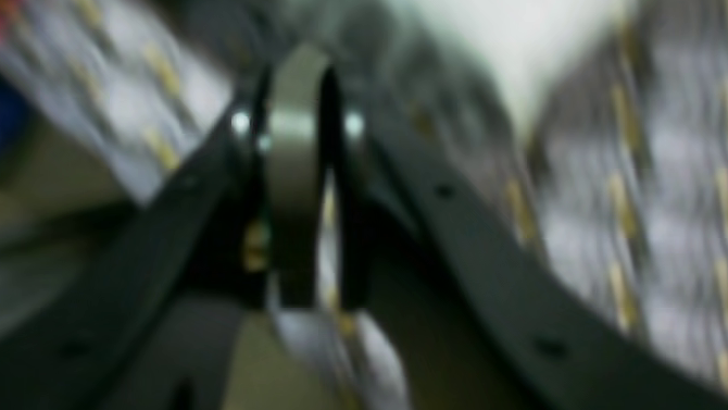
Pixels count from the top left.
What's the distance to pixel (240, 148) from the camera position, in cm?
9.3 centimetres
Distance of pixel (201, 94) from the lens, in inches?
7.0 inches
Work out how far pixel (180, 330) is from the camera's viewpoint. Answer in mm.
70 millimetres
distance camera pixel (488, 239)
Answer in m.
0.077 metres
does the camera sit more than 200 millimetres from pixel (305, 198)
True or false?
False
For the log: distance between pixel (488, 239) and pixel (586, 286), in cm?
11.6 centimetres
